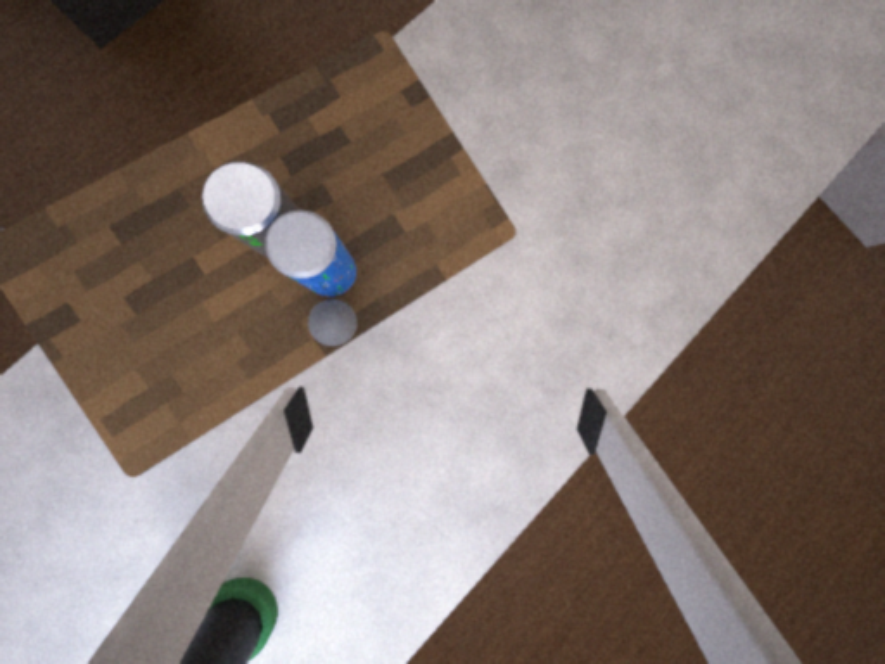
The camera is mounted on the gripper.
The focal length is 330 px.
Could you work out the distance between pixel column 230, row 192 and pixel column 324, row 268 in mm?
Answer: 119
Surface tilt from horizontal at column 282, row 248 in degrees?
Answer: 0
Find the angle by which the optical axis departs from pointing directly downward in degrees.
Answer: 6
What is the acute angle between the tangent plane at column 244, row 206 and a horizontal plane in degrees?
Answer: 0
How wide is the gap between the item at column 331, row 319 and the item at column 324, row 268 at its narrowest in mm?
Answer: 8
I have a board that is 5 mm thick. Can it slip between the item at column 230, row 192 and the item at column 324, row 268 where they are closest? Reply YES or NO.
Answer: YES
